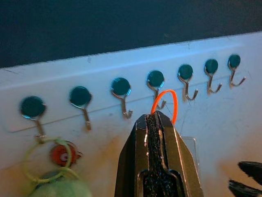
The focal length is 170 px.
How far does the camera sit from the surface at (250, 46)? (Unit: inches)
8.6 inches

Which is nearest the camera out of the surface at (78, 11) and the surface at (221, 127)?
the surface at (78, 11)

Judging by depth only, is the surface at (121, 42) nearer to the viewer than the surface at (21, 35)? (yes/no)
no

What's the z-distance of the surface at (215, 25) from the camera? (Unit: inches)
7.6 inches

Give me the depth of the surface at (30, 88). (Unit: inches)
5.2 inches

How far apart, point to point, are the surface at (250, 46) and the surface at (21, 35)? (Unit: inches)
10.2 inches

